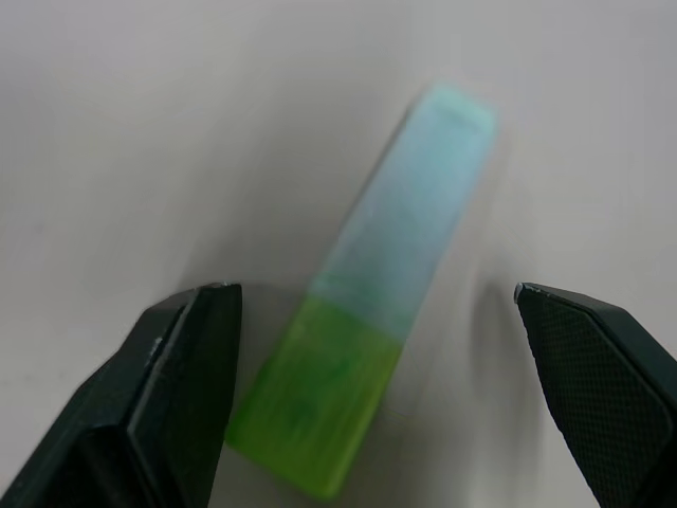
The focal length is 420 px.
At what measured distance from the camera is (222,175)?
0.10 m

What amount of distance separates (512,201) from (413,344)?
0.168 feet

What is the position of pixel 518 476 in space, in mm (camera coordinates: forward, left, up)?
(96, -43, -52)

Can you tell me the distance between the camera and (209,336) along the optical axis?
75mm

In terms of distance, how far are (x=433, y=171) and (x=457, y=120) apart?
0.02 meters

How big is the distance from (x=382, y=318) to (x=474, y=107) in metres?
0.07

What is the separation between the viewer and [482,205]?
0.377ft

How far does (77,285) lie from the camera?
9.3 cm

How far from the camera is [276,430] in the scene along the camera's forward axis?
0.263ft

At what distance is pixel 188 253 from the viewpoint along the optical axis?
99mm

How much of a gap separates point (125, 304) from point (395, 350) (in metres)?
0.06

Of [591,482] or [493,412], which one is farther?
[493,412]

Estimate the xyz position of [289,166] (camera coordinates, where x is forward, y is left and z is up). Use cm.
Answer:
(10.8, 1.2, 2.2)

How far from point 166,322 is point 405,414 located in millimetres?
57

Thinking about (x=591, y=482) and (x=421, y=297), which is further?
(x=421, y=297)

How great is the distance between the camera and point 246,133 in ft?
0.36

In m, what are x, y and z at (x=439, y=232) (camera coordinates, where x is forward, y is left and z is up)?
(0.107, -0.027, 0.005)

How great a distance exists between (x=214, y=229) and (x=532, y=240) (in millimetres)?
86

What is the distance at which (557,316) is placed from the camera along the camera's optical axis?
3.26 inches

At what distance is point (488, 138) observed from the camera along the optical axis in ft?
0.39
